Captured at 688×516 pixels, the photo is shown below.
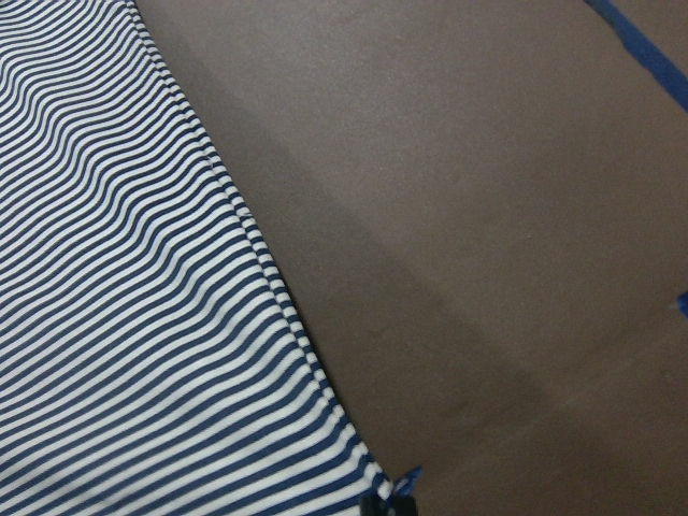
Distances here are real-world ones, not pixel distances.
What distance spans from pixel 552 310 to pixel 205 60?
20.8cm

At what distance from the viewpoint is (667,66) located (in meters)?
0.21

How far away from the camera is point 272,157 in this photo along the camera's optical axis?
24.1 cm

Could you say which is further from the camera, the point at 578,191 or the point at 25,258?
the point at 25,258

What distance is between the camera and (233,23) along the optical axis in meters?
0.26

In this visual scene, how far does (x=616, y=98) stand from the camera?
215 millimetres

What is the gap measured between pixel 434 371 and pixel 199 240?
0.12 metres

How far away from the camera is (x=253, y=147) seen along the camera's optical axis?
0.24 meters

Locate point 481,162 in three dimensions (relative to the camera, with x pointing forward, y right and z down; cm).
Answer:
(22.0, 6.0, -4.2)

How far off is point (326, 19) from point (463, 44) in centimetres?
7.0

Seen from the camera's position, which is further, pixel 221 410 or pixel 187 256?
pixel 187 256

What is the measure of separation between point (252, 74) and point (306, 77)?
29 mm

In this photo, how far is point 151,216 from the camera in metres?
0.23

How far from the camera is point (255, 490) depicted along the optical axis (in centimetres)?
18.8

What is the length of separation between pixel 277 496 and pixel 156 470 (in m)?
0.06

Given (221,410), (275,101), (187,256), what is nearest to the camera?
(221,410)

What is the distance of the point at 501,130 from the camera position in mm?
222

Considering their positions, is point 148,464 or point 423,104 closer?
point 148,464

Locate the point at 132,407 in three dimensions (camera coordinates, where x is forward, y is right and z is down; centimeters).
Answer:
(21.7, -9.3, 6.6)

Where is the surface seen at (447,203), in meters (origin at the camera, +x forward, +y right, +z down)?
(0.219, 0.045, -0.023)

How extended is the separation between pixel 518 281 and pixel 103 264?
192 mm

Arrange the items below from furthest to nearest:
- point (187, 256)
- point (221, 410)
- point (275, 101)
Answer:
point (275, 101)
point (187, 256)
point (221, 410)

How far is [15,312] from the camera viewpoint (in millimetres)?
246
